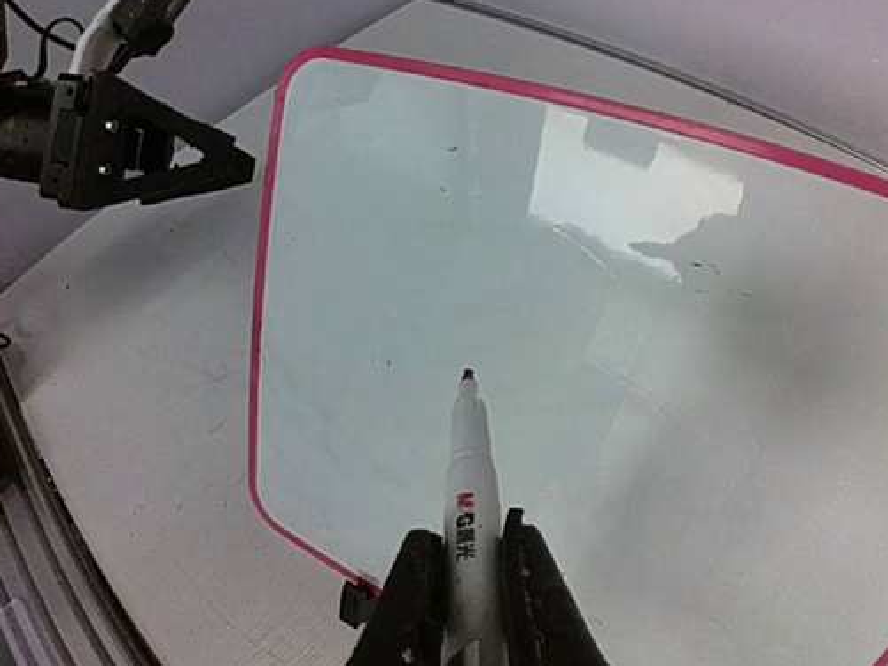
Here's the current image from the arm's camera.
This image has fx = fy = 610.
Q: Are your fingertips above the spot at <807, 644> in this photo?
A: Yes.
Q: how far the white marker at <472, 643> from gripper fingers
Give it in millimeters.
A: I estimate 23 millimeters.
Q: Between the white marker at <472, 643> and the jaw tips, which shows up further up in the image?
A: The jaw tips are further up in the image.
